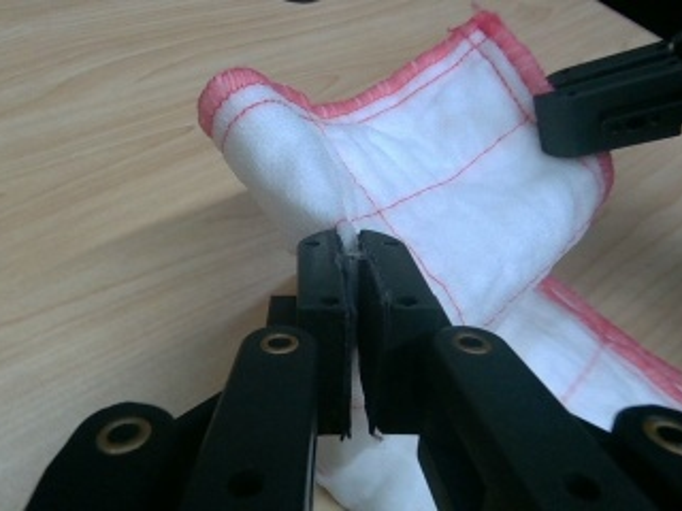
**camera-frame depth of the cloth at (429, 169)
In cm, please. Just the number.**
14.9

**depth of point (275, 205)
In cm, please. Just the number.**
11.1

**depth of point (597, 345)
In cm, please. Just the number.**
19.9

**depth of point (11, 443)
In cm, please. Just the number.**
13.7

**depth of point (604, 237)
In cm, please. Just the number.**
24.7

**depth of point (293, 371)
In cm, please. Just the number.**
6.6

